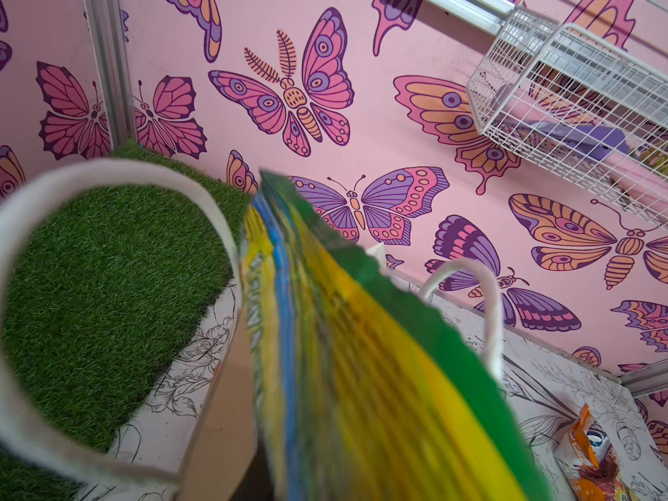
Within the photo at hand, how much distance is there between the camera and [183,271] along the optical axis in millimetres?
414

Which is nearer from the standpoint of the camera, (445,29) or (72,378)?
(72,378)

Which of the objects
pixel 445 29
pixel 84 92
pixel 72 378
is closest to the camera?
pixel 72 378

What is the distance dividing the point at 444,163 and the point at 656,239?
0.358 m

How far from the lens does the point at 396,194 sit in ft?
1.691

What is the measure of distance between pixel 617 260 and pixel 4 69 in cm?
94.9

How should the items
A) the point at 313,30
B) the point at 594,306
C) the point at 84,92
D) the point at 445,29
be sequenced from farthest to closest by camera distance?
the point at 594,306 > the point at 84,92 > the point at 313,30 > the point at 445,29

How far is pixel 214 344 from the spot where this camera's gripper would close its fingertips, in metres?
0.330

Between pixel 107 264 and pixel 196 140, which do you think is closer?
pixel 107 264

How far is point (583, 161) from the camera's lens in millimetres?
266

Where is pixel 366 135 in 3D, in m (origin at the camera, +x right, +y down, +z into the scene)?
(0.052, -0.176, 0.462)

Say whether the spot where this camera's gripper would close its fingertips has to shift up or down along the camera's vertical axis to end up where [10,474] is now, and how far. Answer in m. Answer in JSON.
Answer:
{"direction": "down", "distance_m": 0.134}

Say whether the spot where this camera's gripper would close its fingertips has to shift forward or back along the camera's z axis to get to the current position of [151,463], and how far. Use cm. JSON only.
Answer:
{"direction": "forward", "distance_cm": 18.9}

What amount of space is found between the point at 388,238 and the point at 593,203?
324 mm

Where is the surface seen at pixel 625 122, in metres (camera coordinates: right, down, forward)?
(0.360, -0.147, 0.361)

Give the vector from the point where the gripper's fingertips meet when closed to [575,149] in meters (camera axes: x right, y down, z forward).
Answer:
(0.222, -0.135, 0.167)

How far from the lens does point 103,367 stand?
0.307 meters

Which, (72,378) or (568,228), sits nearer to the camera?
(72,378)

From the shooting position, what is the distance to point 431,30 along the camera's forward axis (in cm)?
36.4

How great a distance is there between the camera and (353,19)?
1.219ft

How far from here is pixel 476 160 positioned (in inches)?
17.78

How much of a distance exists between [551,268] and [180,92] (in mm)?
737

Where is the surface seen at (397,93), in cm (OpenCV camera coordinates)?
(9.3, -21.6, 41.5)

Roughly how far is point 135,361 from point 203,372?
7.6 centimetres

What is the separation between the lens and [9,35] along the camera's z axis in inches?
12.83

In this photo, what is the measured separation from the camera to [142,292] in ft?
1.225

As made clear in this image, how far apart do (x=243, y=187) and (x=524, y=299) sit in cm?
62.1
